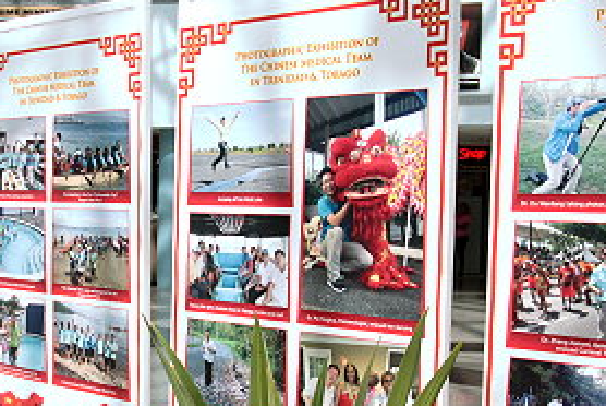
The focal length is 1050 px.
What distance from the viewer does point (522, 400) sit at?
2.93 m

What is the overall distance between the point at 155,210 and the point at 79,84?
33.3 ft

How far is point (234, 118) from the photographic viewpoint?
3619 mm

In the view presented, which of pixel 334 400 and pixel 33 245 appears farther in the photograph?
pixel 33 245

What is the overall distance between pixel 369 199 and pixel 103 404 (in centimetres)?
147

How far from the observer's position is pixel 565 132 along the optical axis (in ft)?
9.56

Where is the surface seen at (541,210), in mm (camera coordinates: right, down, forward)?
(636, 25, 2944)

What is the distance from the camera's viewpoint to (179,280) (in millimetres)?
3734

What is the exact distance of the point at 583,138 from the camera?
2.89 metres

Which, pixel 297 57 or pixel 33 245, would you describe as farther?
pixel 33 245

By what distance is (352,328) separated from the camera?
328 centimetres

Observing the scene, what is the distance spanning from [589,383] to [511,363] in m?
0.21

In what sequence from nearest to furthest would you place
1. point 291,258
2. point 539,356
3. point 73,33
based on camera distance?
point 539,356 < point 291,258 < point 73,33

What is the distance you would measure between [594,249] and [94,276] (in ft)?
6.56

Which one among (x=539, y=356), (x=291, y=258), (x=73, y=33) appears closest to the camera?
(x=539, y=356)

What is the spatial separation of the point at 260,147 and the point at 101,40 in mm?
939

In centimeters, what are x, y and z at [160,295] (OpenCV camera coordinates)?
(-188, 122, 1372)

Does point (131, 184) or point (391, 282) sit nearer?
point (391, 282)

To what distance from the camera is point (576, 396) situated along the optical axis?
2.85 m

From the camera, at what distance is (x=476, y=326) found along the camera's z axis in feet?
38.2

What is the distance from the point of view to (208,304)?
3.66 meters

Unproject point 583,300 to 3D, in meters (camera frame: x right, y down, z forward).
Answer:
(0.73, 0.26, 2.87)

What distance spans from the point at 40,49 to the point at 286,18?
4.33 ft
